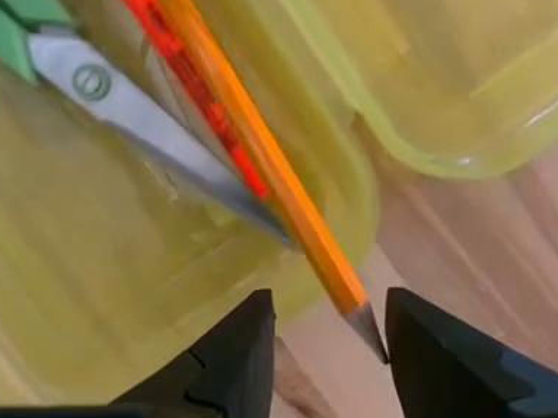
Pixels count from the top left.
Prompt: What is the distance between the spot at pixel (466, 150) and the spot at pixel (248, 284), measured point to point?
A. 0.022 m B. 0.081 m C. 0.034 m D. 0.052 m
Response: B. 0.081 m

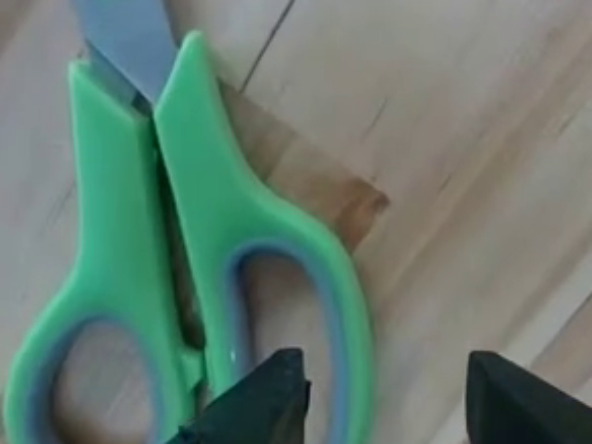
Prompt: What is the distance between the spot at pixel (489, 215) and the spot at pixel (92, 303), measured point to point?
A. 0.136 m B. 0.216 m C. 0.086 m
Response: C. 0.086 m

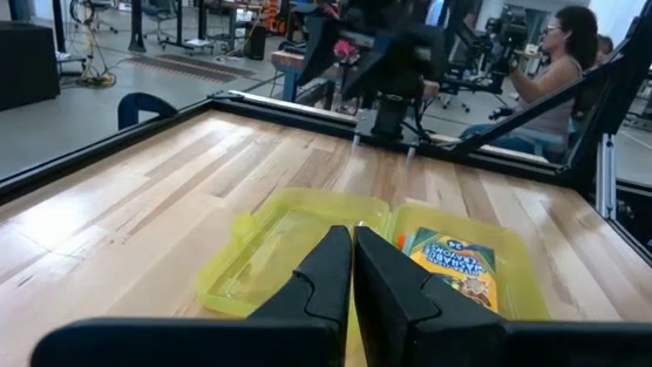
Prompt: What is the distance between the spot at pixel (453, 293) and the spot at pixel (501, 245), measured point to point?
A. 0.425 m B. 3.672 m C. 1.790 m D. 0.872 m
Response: A. 0.425 m

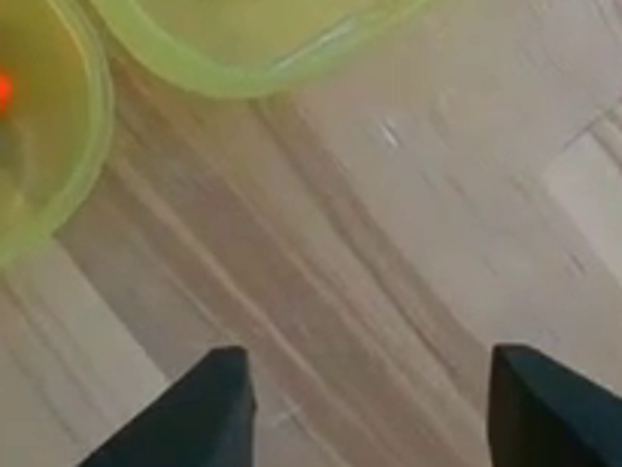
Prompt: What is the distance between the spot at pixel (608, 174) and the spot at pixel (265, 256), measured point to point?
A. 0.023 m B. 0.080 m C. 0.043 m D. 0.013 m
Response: B. 0.080 m

